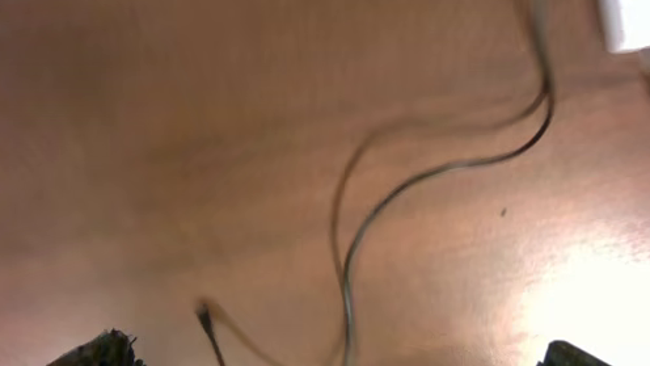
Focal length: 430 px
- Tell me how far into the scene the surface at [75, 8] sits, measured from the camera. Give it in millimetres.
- 361 millimetres.
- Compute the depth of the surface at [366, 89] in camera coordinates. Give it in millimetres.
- 347 millimetres from the camera.
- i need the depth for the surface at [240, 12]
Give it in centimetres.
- 35.0 centimetres or so.
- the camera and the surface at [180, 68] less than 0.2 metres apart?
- No
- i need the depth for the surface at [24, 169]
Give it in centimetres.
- Around 37.7 centimetres.
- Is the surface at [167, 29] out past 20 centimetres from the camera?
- Yes
